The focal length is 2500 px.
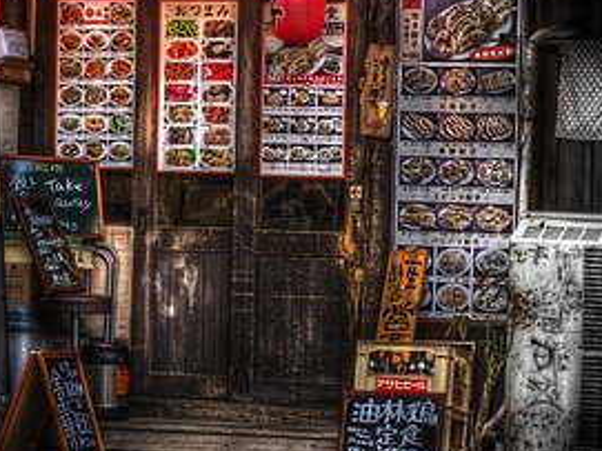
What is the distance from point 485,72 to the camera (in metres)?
18.7

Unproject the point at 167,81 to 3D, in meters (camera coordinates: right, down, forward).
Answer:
(-1.04, -1.13, 19.61)

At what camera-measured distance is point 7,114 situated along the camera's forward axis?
64.3 ft

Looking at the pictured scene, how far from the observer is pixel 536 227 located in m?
17.2

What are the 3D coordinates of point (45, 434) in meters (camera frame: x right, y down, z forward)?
(-1.77, 1.45, 17.40)

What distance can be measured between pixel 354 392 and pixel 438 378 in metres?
0.75

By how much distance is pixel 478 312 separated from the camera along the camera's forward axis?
1876 centimetres

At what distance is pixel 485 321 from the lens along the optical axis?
61.2 feet

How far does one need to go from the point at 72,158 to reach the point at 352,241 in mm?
2241

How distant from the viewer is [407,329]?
1860 centimetres

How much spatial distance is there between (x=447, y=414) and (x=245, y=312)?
2.48m

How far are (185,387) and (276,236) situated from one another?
1385 mm

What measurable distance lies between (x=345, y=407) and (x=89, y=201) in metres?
3.06

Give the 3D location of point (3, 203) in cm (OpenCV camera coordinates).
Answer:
(-214, -16, 1795)

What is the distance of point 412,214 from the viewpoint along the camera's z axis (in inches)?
742

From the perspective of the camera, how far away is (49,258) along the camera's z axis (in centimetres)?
1829

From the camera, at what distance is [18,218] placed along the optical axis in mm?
18347

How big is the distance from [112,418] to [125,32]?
306 centimetres
